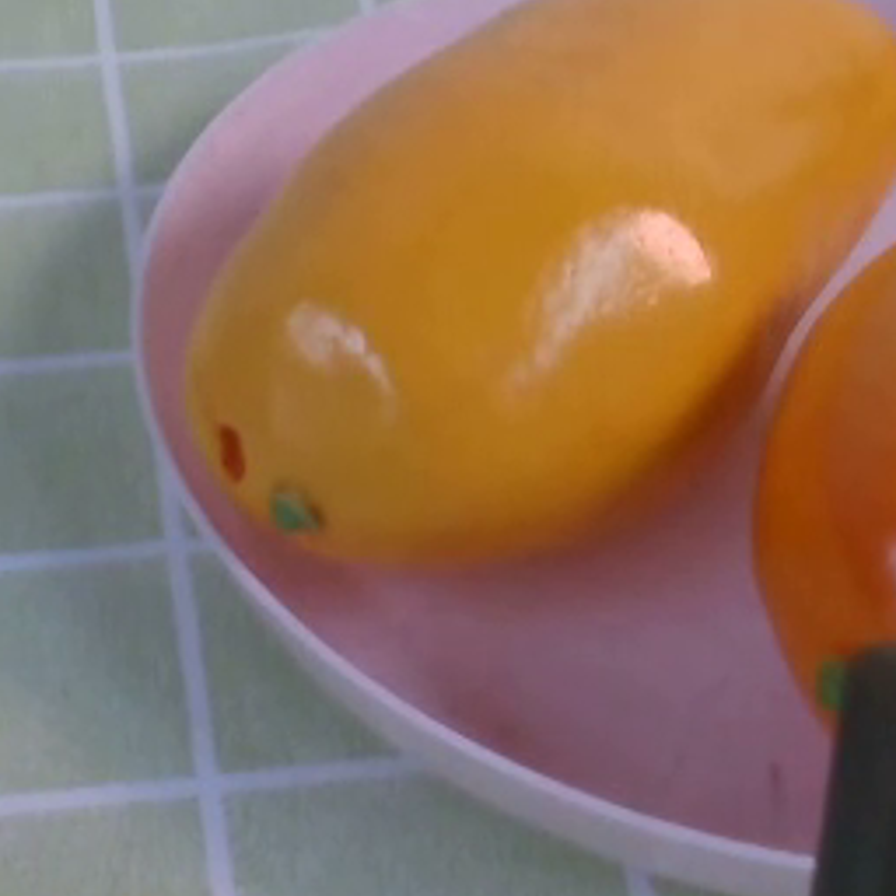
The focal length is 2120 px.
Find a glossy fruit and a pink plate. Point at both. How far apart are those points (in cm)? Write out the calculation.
Glossy fruit: at (498, 309), depth ≈ 24.5 cm
Pink plate: at (607, 694), depth ≈ 26.5 cm
Offset across the image ≈ 5.0 cm
Depth offset = 26.5 − 24.5 = 2.0 cm
Total distance = √(offset across the image² + depth offset²) = √(5.0² + 2.0²) = 5.4 cm
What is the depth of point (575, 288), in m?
0.248
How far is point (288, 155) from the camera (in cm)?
32.8
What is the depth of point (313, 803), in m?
0.257
